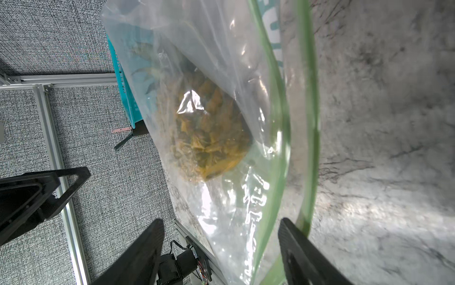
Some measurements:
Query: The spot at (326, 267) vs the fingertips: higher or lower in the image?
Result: lower
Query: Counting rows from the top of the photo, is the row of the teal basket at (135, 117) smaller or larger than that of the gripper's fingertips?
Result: smaller
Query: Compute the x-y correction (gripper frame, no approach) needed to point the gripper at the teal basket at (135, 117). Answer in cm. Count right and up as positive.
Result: -24.0, -5.8
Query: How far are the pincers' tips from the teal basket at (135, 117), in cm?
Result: 42.7
